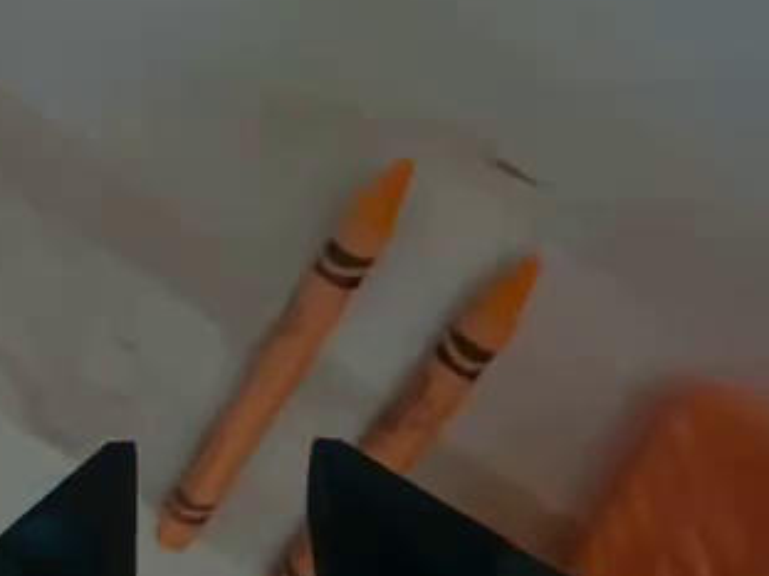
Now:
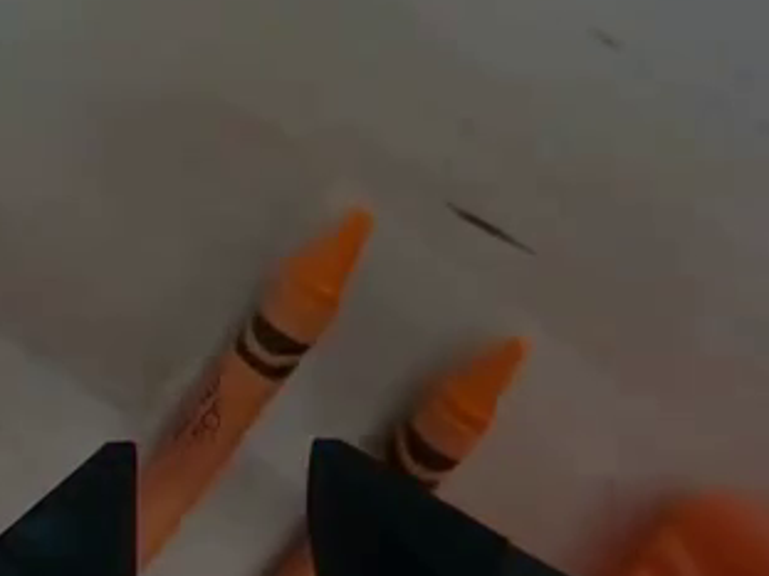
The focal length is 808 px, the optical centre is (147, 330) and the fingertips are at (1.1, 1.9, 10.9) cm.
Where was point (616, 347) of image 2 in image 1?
[618, 258]
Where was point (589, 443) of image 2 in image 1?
[604, 337]
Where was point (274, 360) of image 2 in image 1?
[345, 274]
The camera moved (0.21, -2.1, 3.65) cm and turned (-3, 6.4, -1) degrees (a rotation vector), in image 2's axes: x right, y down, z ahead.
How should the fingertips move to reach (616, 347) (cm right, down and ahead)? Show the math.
Same point in image 1: (618, 258)
Lens distortion: small
Without the rotation = (618, 258) rotated by (3, -6.4, 1) degrees = (508, 227)
Parallax in y = 227 - 347 = -120 px
Pixels from centre = 227 - 330 = -103 px
Depth = (focal length * move down - pixels from centre * move ahead) / parallax = (808 * (-2.1) - (-103) * 3.65) / (-120) = (-1696.8 - (-375.95)) / (-120) = -1320.85 / (-120) = 11.0 cm
Right of the camera = (x - centre x) * depth / focal length = (616 - 147) * 11.0 / 808 = 6.4 cm
Down from the camera = (y - centre y) * depth / focal length = (347 - 330) * 11.0 / 808 = 0.2 cm
Offset = (right, down, depth) - fingertips = (6.4, 0.2, 11.0) - (1.1, 1.9, 10.9) = (5.3, -1.7, 0.1) cm
Would closing now pinch that exact spot? no
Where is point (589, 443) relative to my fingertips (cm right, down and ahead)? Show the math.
Same point in image 1: (604, 337)
Lens distortion: small
Without the rotation = (604, 337) rotated by (3, -6.4, 1) degrees = (492, 302)
Parallax in y = 302 - 443 = -141 px
Pixels from centre = 302 - 330 = -28 px
Depth = (focal length * move down - pixels from centre * move ahead) / parallax = (808 * (-2.1) - (-28) * 3.65) / (-141) = (-1696.8 - (-102.2)) / (-141) = -1594.6 / (-141) = 11.3 cm
Right of the camera = (x - centre x) * depth / focal length = (589 - 147) * 11.3 / 808 = 6.2 cm
Down from the camera = (y - centre y) * depth / focal length = (443 - 330) * 11.3 / 808 = 1.6 cm
Offset = (right, down, depth) - fingertips = (6.2, 1.6, 11.3) - (1.1, 1.9, 10.9) = (5.1, -0.3, 0.4) cm
Would closing now pinch that exact spot? no
